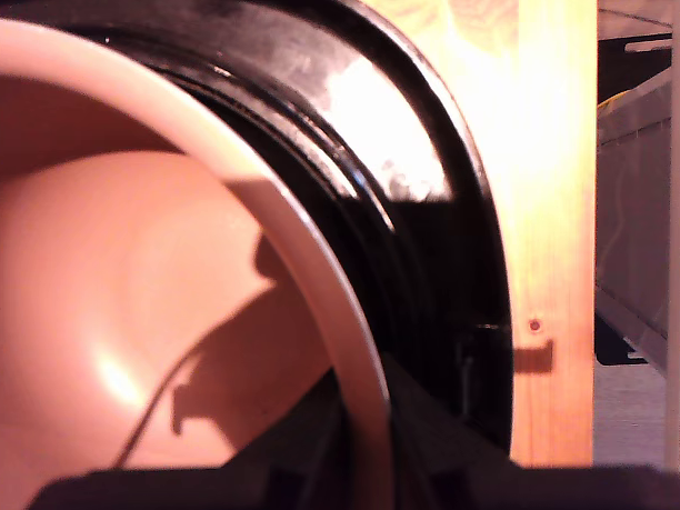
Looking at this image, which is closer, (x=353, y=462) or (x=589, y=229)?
(x=353, y=462)

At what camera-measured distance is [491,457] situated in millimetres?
80

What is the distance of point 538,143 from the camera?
0.916 feet

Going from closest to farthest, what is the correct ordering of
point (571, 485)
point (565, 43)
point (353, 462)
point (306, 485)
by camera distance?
point (571, 485) < point (306, 485) < point (353, 462) < point (565, 43)

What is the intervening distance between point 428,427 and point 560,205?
0.754ft

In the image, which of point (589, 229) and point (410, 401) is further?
point (589, 229)

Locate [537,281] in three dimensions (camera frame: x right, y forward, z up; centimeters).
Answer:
(11.5, 29.3, -1.6)

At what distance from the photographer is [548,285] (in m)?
0.29

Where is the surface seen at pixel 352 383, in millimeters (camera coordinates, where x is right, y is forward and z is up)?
(3, 99, -25)

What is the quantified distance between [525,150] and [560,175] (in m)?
0.02

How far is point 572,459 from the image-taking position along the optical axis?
1.008ft

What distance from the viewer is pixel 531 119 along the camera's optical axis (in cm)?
27.7

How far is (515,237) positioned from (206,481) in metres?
0.26

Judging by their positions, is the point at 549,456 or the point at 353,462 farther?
the point at 549,456

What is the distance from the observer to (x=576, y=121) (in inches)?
10.85

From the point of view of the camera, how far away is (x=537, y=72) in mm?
273

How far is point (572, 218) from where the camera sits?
28.5cm

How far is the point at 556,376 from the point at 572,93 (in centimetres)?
16.2

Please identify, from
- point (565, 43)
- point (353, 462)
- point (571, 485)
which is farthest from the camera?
point (565, 43)

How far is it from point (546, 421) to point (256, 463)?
10.73 inches

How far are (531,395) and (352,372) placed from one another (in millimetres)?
242

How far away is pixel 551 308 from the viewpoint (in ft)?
0.97

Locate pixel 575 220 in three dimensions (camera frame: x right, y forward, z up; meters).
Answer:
(0.133, 0.285, 0.020)
